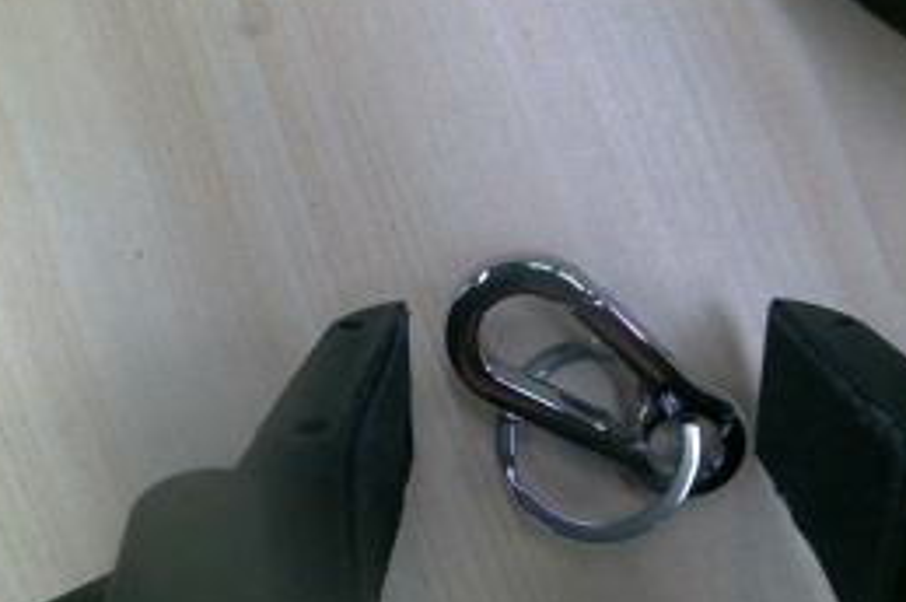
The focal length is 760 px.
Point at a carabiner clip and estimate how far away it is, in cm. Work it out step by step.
Location: (543, 278)
Edge pixels: (466, 281), (716, 489)
Size in the image = √((716 - 466)² + (489 - 281)²) = 325 px
Real size ≈ 5.0 cm
Distance from the camera = focal length · real size / size in the image = 760 · 5.0 / 325 = 11.7 cm
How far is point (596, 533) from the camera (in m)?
0.12
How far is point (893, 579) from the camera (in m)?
0.07
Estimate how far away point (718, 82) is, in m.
0.12
